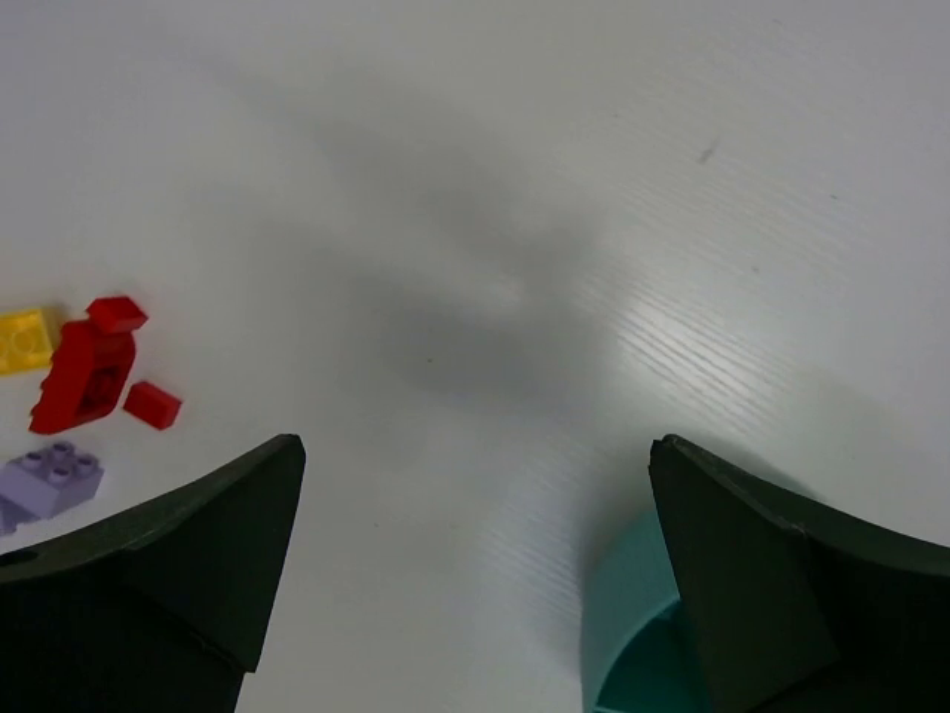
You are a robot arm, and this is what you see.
1. How far is it from the fingertips to the yellow brick located at (24, 330)?
The Euclidean distance from the gripper fingertips to the yellow brick located at (24, 330) is 0.274 meters.
2. Should you shift left or right to be lined up with the purple brick located at (48, 482)?
Relative to the end effector, the purple brick located at (48, 482) falls on the left.
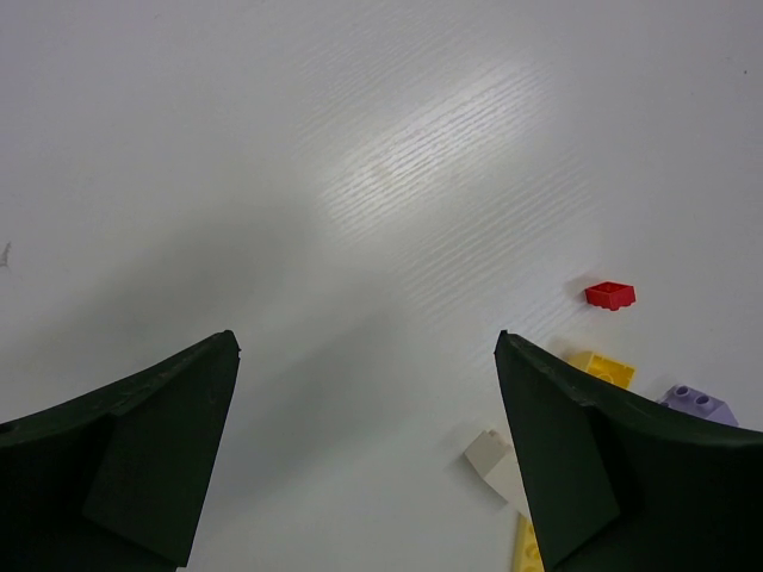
3. How far is it from the fingertips to the purple brick?
The Euclidean distance from the gripper fingertips to the purple brick is 0.245 meters.
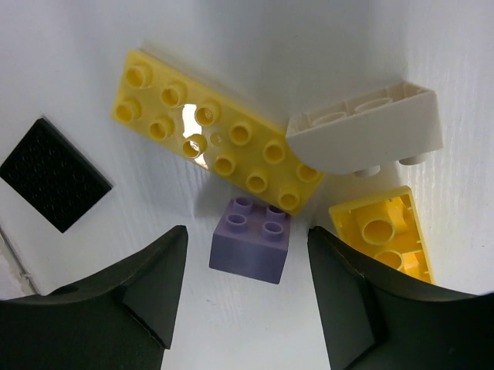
4. How far is it from the fingertips to the black square?
The Euclidean distance from the gripper fingertips to the black square is 0.110 meters.
